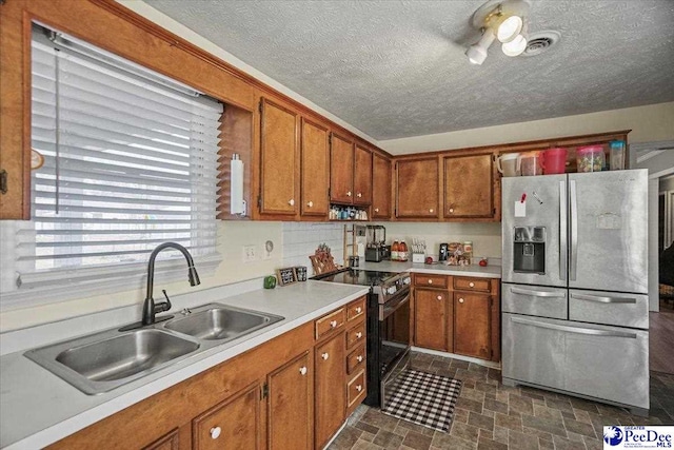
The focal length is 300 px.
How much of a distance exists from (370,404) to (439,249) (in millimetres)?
2009

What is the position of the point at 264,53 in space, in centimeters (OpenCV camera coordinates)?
(-46, -109, 191)

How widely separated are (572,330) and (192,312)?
9.12 feet

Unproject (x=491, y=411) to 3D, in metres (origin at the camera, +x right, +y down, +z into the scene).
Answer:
(1.17, 1.41, 2.29)

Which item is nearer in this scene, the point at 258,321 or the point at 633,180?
the point at 258,321

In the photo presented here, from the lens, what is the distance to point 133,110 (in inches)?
58.4

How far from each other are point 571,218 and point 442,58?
1.63m

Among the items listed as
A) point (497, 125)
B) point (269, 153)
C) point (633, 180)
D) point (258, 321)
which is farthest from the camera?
point (497, 125)

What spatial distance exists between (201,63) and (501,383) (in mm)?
3296

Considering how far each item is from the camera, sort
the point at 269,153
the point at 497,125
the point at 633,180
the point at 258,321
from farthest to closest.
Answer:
the point at 497,125, the point at 633,180, the point at 269,153, the point at 258,321

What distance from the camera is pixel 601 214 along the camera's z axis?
232 centimetres

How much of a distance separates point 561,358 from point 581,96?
2.19 metres

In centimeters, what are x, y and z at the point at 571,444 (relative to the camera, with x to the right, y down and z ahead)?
(150, 140, 194)

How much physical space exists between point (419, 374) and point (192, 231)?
2370 mm

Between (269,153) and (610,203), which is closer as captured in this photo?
(269,153)

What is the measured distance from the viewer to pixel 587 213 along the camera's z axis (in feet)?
7.78

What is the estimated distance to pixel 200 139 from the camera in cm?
183

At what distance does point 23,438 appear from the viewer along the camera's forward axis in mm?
702

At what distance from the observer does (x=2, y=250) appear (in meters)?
1.13

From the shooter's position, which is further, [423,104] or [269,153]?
[423,104]

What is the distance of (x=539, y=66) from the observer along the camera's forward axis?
2.05m

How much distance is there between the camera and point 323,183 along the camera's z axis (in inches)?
95.0

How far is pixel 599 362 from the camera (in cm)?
232
